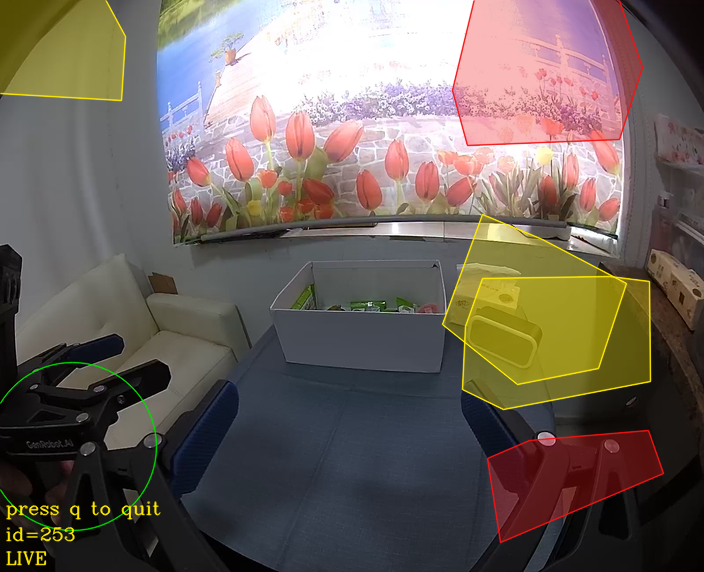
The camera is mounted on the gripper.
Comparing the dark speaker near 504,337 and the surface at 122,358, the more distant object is the surface at 122,358.
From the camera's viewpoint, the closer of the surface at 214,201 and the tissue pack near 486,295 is the tissue pack near 486,295.
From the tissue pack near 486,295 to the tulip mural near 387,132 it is 17 inches.
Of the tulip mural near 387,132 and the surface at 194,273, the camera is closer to the tulip mural near 387,132.
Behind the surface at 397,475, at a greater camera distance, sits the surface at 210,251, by 25 inches.
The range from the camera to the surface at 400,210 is 25 inches.
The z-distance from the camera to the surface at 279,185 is 26 inches.
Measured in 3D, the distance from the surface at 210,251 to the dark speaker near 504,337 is 38 inches.
